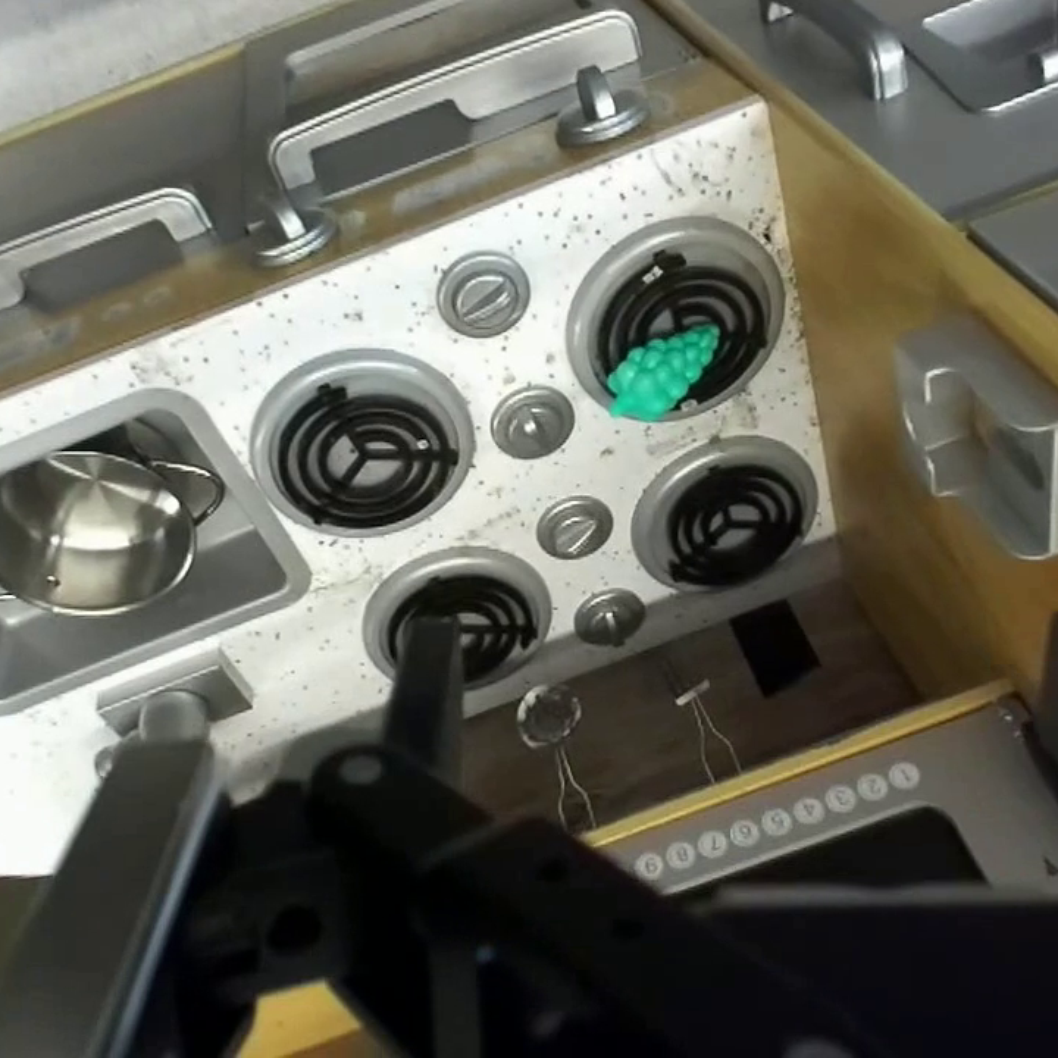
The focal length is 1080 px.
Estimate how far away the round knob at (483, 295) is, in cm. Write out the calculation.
Actual span ≈ 5.0 cm
Edge pixels: (438, 295), (528, 295)
Apparent span = 528 − 438 = 90 px
Depth = focal length × actual span / apparent span = 1080 × 5.0 / 90 = 60.0 cm
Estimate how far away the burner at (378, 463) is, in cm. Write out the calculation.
Actual span ≈ 10.6 cm
Edge pixels: (277, 445), (449, 477)
Apparent span = √((449 − 277)² + (477 − 445)²) = 175 px
Depth = focal length × actual span / apparent span = 1080 × 10.6 / 175 = 65.4 cm
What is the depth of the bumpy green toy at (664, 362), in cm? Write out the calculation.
Actual span ≈ 6.8 cm
Edge pixels: (622, 416), (693, 328)
Apparent span = √((693 − 622)² + (416 − 328)²) = 113 px
Depth = focal length × actual span / apparent span = 1080 × 6.8 / 113 = 65.0 cm
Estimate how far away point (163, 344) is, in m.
0.589
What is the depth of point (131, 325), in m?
0.607
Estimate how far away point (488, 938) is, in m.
0.087
